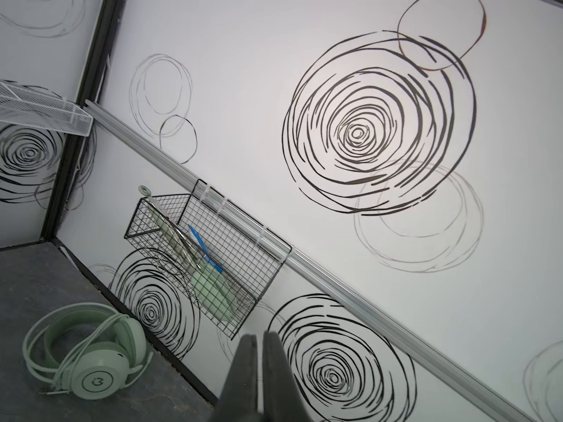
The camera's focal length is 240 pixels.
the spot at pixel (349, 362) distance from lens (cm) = 52.2
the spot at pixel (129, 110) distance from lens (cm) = 61.0
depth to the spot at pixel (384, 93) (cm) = 44.9
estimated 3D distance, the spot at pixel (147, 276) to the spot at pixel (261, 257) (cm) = 38.0
